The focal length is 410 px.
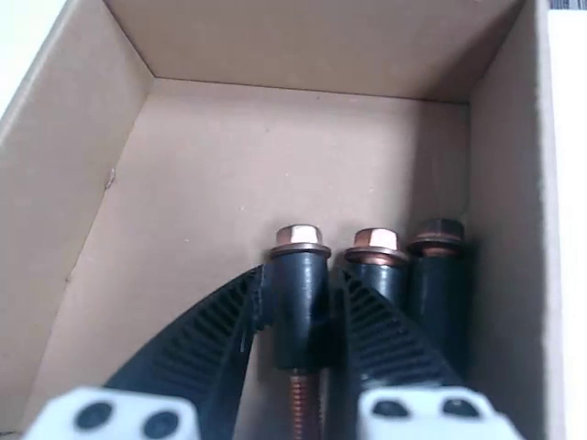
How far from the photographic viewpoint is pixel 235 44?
0.161 m

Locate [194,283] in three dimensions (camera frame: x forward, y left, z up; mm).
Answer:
(146, 38, -22)

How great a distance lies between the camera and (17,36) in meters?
0.208

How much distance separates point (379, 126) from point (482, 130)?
0.038m

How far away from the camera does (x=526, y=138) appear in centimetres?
11.1

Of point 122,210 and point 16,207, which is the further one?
point 122,210

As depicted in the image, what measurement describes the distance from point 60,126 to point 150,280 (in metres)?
0.062

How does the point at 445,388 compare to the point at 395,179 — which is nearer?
the point at 445,388

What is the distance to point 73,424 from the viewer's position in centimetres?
7.0

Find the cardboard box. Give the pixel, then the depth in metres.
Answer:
[230, 157], 0.164 metres

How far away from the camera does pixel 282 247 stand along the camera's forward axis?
0.126 meters

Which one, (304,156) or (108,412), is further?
(304,156)

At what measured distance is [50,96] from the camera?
0.138m

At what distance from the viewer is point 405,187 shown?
0.501ft

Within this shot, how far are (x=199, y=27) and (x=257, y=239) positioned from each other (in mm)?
83

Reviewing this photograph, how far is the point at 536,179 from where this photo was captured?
101 mm

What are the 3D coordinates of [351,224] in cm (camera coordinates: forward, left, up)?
(14.9, -1.8, -0.1)

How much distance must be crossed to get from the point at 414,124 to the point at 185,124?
0.304 ft
